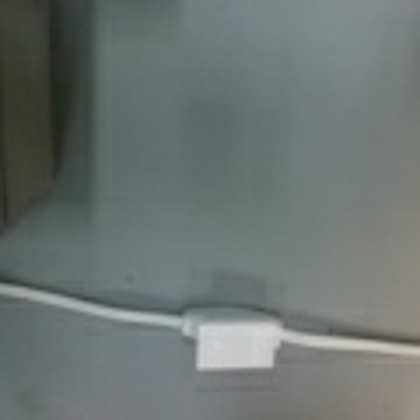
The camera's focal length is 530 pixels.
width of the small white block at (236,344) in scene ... 0.033 metres
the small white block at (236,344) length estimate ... 0.049 metres
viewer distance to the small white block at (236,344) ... 0.296 metres
